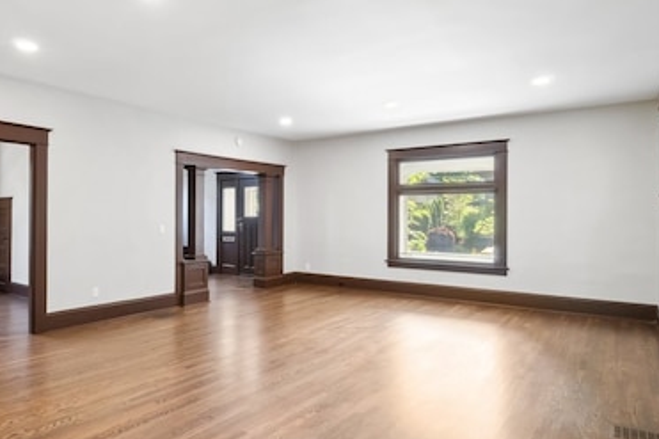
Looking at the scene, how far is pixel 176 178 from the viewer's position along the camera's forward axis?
6.11 meters

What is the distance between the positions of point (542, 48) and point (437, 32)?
107cm

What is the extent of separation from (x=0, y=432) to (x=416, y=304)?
5392 mm

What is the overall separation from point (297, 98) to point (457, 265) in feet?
11.9

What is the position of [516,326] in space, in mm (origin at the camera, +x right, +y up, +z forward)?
(2121, -1241, 5631)

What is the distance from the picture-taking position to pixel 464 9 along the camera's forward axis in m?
3.17

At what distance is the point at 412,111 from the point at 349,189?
226cm

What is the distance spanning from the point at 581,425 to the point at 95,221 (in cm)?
493

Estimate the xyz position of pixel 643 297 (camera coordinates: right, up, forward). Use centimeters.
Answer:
(374, -94, 605)

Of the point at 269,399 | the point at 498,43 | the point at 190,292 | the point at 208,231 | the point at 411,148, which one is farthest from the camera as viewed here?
the point at 208,231

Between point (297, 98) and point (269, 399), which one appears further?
point (297, 98)

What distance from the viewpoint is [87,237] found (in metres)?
4.92

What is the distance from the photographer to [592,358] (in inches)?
176

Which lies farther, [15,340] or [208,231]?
[208,231]

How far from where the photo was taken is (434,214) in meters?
7.47

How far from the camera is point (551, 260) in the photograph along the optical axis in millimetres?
6532

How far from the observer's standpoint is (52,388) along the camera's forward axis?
3053 millimetres

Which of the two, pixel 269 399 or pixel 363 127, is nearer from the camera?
pixel 269 399

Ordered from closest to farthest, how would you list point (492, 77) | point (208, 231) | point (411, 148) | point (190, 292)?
point (492, 77)
point (190, 292)
point (411, 148)
point (208, 231)

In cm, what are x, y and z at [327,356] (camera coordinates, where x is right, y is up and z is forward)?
(-5, -125, 416)

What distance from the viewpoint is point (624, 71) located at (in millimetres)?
4763

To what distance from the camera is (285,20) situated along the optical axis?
315 centimetres

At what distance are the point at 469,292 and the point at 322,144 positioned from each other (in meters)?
3.56
